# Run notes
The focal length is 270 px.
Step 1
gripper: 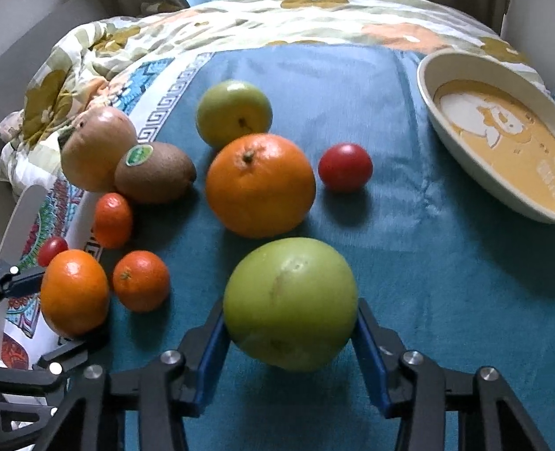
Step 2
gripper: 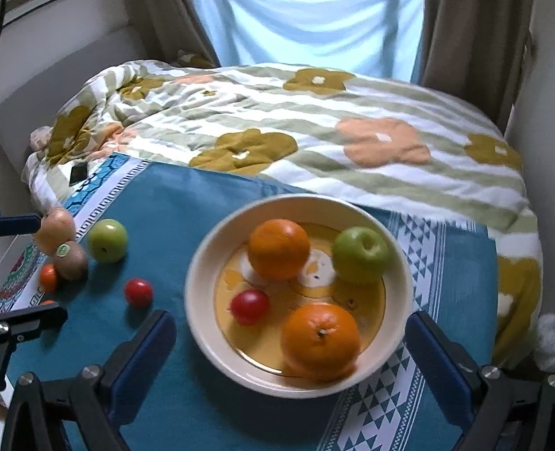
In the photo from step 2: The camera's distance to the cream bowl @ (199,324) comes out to 8.3 inches.
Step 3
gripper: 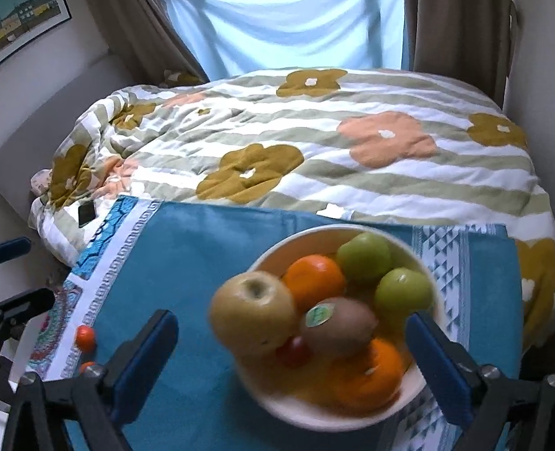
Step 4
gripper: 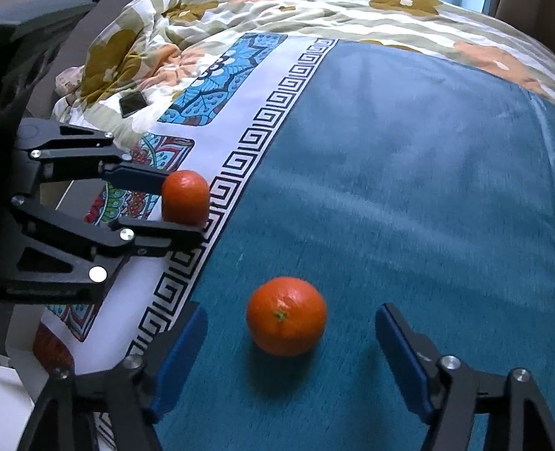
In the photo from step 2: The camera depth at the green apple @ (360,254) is 8.5 inches.
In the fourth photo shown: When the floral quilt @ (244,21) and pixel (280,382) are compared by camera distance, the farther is the floral quilt @ (244,21).
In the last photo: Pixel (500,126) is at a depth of 6.3 inches.
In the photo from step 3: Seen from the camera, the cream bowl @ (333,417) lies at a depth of 7.0 inches.
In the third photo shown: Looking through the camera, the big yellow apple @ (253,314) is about 7.5 inches away.
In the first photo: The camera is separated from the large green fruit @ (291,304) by 3.3 inches.
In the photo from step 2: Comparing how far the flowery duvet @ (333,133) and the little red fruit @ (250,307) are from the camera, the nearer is the little red fruit.
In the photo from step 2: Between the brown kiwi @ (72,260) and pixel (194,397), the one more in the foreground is pixel (194,397).
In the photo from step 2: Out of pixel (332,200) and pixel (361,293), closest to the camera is pixel (361,293).
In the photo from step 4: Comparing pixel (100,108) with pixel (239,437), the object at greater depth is pixel (100,108).
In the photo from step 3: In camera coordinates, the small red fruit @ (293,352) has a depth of 8.6 inches.
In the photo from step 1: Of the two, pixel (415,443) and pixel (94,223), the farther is pixel (94,223).
